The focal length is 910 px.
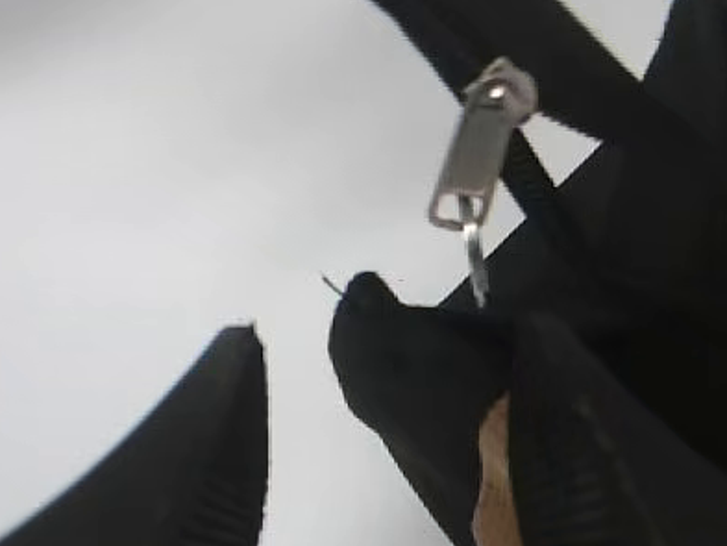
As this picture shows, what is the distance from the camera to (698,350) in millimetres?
163

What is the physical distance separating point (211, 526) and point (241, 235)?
0.948 feet

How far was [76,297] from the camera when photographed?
15.20 inches

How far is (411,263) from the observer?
0.357 metres

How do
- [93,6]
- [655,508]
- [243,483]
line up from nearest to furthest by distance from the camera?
[655,508] < [243,483] < [93,6]

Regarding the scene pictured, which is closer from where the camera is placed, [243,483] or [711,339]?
[243,483]

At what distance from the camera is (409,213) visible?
36.1 centimetres

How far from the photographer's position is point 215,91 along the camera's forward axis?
15.36 inches

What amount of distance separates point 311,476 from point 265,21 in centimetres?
19.1

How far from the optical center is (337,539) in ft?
1.128

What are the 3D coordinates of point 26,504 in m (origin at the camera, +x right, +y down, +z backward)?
(-0.132, 0.090, -0.374)

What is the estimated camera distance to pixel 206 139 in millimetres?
387

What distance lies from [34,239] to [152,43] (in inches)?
3.91

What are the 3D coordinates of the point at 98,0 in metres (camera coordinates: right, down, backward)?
(-0.120, -0.124, -0.412)

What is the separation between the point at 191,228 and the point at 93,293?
49mm

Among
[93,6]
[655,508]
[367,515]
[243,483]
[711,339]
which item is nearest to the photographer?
[655,508]

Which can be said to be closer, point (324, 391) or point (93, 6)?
point (324, 391)

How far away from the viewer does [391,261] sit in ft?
1.177

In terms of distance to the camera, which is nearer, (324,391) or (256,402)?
(256,402)

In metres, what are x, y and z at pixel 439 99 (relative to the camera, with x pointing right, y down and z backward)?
(0.031, -0.071, -0.366)

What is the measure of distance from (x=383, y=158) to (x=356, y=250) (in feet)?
0.130

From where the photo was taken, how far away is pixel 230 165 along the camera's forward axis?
38.2 centimetres
